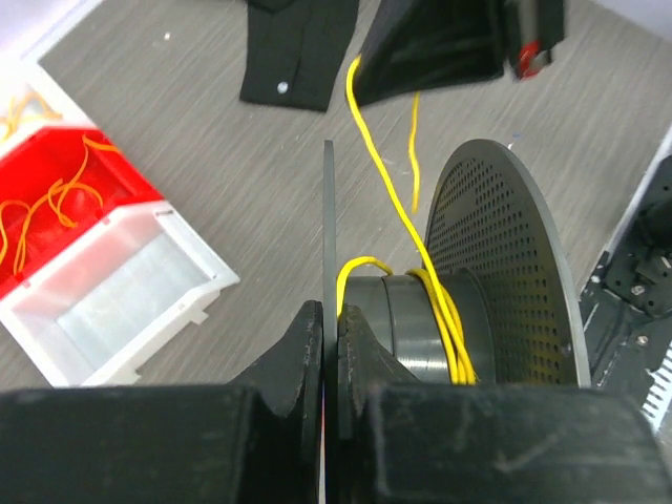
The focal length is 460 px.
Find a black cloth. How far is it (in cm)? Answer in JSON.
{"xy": [300, 28], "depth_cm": 58.8}
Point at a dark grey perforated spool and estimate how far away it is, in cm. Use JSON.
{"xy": [491, 235], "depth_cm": 16.5}
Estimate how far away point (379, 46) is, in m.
0.215
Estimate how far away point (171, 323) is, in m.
0.416
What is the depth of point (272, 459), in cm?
5.0
